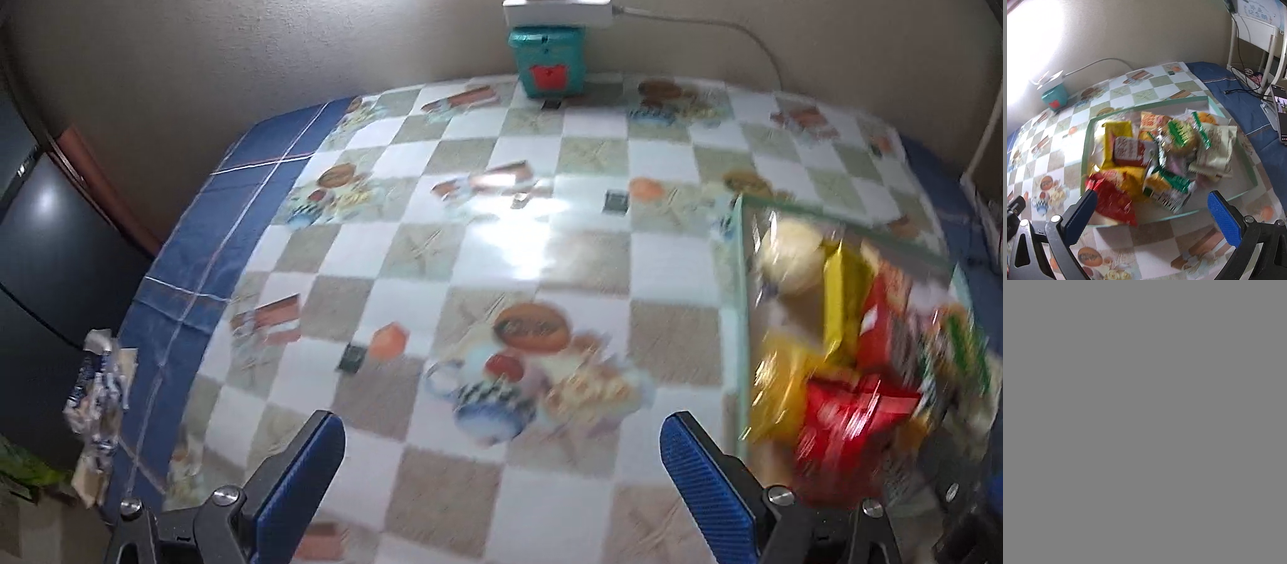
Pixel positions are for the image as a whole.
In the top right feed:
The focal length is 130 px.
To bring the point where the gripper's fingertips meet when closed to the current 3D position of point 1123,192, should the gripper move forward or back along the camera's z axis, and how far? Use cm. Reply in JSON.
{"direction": "forward", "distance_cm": 2.7}

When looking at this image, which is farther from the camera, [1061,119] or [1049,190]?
[1061,119]

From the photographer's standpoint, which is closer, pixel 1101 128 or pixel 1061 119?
pixel 1101 128

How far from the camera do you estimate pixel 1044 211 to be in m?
0.198

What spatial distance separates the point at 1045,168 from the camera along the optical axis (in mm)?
266

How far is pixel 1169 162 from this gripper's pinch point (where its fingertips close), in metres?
0.059

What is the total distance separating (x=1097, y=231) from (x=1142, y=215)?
0.277 ft

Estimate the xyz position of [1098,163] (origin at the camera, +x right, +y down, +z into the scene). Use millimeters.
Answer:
(-96, 44, 247)

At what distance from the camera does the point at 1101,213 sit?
136mm

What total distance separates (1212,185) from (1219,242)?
100mm

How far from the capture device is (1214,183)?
0.191 meters

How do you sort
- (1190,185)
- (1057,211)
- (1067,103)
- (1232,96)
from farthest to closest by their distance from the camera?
(1067,103) > (1232,96) > (1057,211) > (1190,185)

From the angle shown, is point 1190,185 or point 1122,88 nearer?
point 1190,185

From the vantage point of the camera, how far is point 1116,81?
0.423 m

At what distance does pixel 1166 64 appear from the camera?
0.429 meters

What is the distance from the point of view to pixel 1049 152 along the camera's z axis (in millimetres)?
294

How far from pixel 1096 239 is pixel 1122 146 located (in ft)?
0.542

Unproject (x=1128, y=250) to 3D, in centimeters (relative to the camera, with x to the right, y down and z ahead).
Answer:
(-3.1, 16.8, 14.9)

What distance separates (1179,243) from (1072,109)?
0.462 meters

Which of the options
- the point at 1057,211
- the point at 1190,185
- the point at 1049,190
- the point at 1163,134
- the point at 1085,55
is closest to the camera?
the point at 1190,185

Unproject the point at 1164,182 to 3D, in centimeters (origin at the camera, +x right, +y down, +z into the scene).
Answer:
(2.1, 5.1, 15.4)

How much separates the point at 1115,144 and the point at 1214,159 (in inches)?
5.25

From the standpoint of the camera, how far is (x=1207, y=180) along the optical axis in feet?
0.648

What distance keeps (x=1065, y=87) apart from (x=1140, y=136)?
41.9cm

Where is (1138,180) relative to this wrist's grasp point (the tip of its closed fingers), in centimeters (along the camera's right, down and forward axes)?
(-1.8, 1.1, 6.1)

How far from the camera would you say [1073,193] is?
0.718ft

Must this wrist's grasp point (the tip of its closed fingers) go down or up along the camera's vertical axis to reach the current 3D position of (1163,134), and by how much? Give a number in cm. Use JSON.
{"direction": "up", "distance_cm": 5.5}
